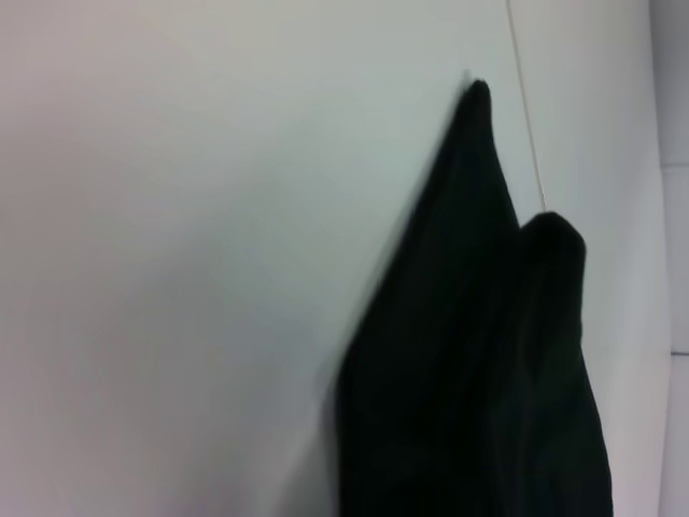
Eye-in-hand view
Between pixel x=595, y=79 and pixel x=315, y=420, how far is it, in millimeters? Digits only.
423
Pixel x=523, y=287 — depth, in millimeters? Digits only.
268
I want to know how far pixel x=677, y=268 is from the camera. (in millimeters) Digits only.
1015
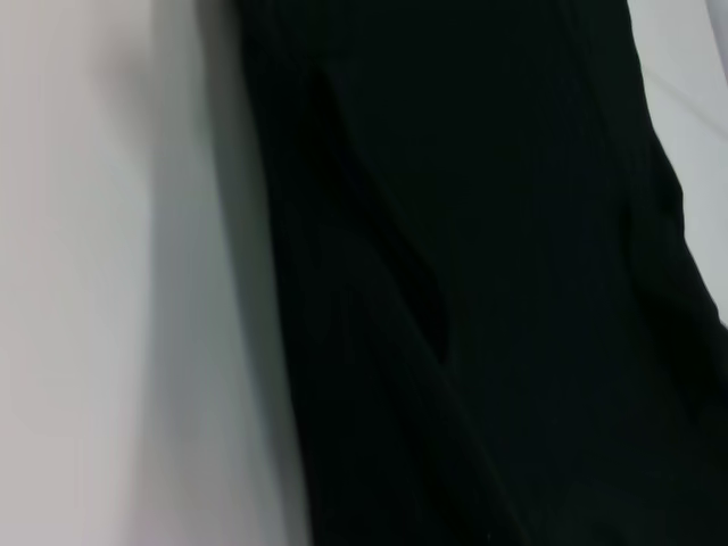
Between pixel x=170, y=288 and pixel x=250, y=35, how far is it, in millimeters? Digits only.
110
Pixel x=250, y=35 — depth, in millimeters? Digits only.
267
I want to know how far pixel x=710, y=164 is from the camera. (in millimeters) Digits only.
712
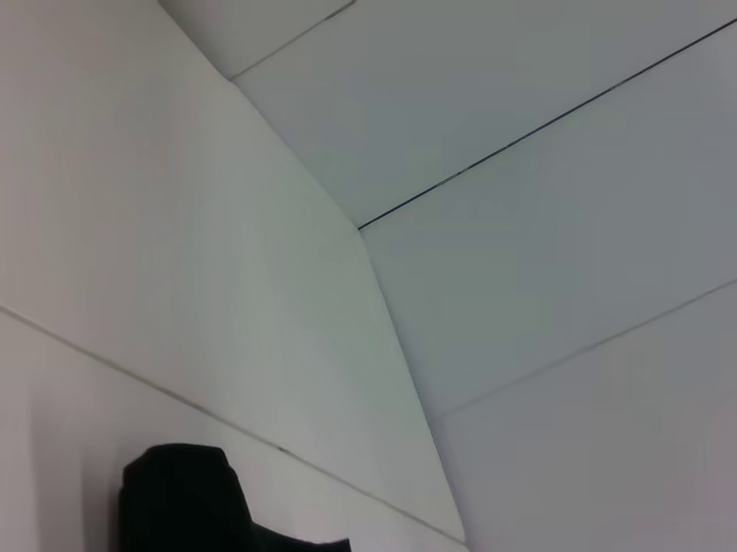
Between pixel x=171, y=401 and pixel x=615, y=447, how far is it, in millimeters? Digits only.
642
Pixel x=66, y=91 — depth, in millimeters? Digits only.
522
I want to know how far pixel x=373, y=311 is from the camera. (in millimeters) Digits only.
1049
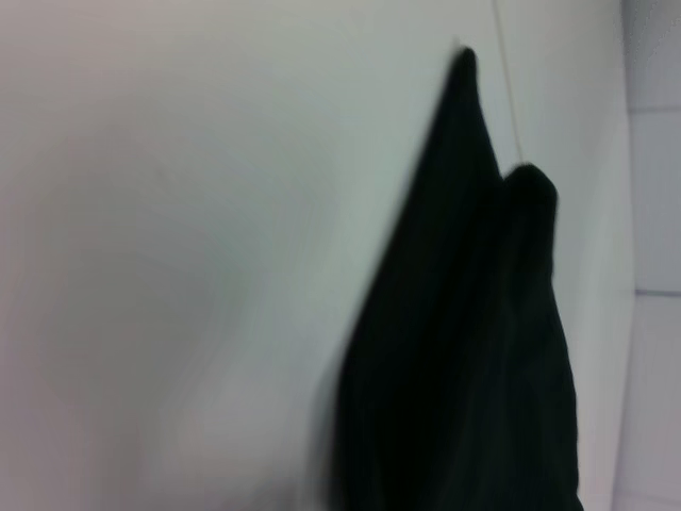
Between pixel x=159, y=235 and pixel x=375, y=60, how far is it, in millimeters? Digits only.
119
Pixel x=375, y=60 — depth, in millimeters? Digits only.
221
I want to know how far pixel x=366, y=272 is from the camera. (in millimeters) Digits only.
220
